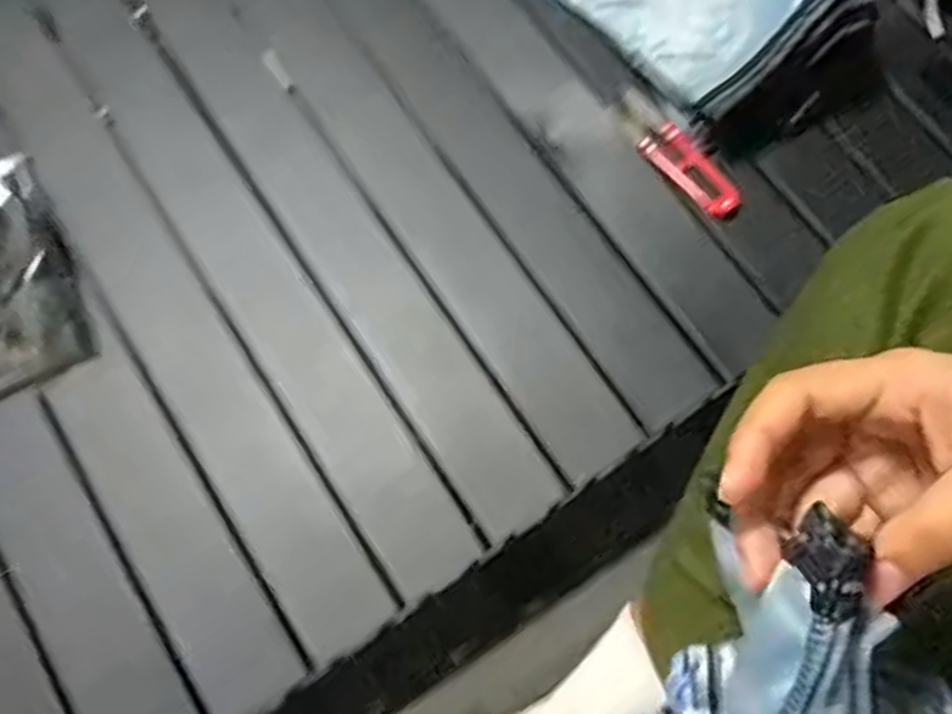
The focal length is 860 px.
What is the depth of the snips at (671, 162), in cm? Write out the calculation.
Edge pixels: (620, 97), (735, 216)
Actual span: about 11.4 cm
Span in pixels = sqrt((735 - 620)^2 + (216 - 97)^2) = 165 px
Depth = focal length * actual span / span in pixels = 860 * 11.4 / 165 = 59.4 cm
